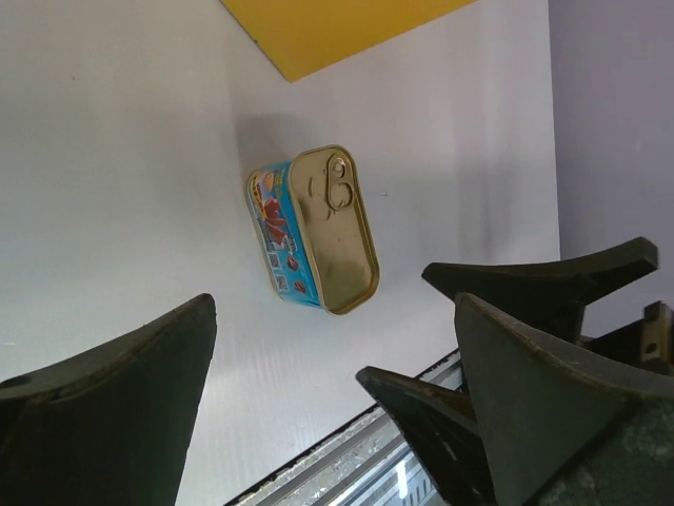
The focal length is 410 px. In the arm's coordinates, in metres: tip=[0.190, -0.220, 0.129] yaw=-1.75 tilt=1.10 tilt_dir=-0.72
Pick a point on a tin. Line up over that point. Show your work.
Tin: at (305, 200)
Spot straight below the gripper: (186, 286)
Error right in the image ≈ 0.049 m
Error up in the image ≈ 0.049 m
Image right, in the arm's axes = (cos(yaw), sin(yaw)) = (cos(-1.75), sin(-1.75)) = (-0.178, -0.984)
Image up, in the arm's axes = (-sin(yaw), cos(yaw)) = (0.984, -0.178)
Move = error right × image right + error up × image up = 0.049 × (-0.178, -0.984) + 0.049 × (0.984, -0.178) = (0.039, -0.057) m
Target = tip + move = (0.190, -0.220) + (0.039, -0.057) = (0.229, -0.277) m
Distance to move = √(0.039² + (-0.057)²) = 0.069 m
Lined up before the move (within 0.02 m)? 0.069 ≥ 0.02, so no
